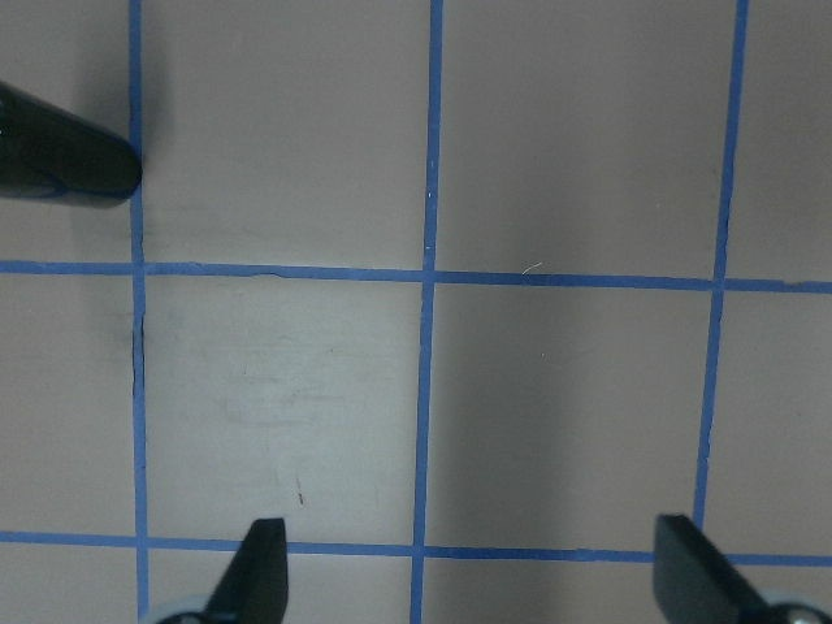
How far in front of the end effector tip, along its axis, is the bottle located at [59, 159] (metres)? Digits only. 0.239
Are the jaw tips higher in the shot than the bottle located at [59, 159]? no
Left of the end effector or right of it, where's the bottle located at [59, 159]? left
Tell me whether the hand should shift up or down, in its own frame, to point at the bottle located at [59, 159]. up
